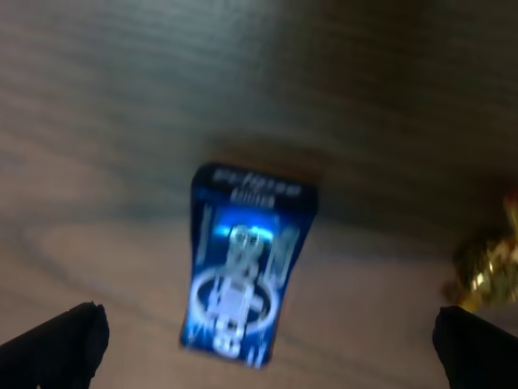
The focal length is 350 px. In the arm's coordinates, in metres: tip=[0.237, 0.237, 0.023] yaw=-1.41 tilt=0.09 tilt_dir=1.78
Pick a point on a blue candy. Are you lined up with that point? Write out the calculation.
Blue candy: at (244, 265)
Going straight down, the gripper lands at: (280, 269)
Gap right in the picture: about -0.011 m
Gap up in the picture: about 0.001 m
Picture right, in the arm's axes = (cos(yaw), sin(yaw)) = (cos(-1.41), sin(-1.41)) = (0.160, -0.987)
Picture up, in the arm's axes = (-sin(yaw), cos(yaw)) = (0.987, 0.160)
Move = gap right * picture right + gap up * picture up = -0.011 * (0.160, -0.987) + 0.001 * (0.987, 0.160) = (-0.001, 0.011) m
Goal = tip + move = (0.237, 0.237) + (-0.001, 0.011) = (0.236, 0.248) m
Length of the move = sqrt((-0.001)^2 + 0.011^2) = 0.011 m
Lined up (within 0.02 m)? 0.011 < 0.02, so yes
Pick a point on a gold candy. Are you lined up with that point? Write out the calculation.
Gold candy: at (498, 259)
Going straight down, the gripper lands at: (280, 269)
Gap right in the picture: about 0.071 m
Gap up in the picture: about 0.002 m
Picture right, in the arm's axes = (cos(yaw), sin(yaw)) = (cos(-1.41), sin(-1.41)) = (0.160, -0.987)
Picture up, in the arm's axes = (-sin(yaw), cos(yaw)) = (0.987, 0.160)
Move = gap right * picture right + gap up * picture up = 0.071 * (0.160, -0.987) + 0.002 * (0.987, 0.160) = (0.013, -0.070) m
Goal = tip + move = (0.237, 0.237) + (0.013, -0.070) = (0.250, 0.167) m
Length of the move = sqrt(0.013^2 + (-0.070)^2) = 0.071 m
Lined up (within 0.02 m)? 0.071 >= 0.02, so no
